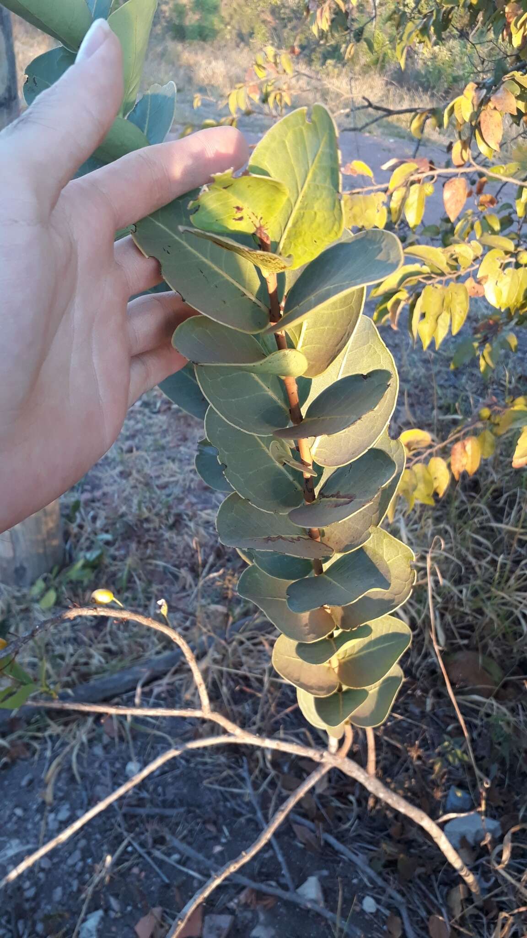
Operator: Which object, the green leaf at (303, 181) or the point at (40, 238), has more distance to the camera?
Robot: The point at (40, 238).
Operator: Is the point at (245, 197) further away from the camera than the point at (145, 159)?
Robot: No.
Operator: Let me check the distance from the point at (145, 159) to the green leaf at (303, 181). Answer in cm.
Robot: 13.2 cm.
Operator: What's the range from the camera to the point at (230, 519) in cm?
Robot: 44.6 cm.
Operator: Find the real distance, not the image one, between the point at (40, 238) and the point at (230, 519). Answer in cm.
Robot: 20.5 cm.
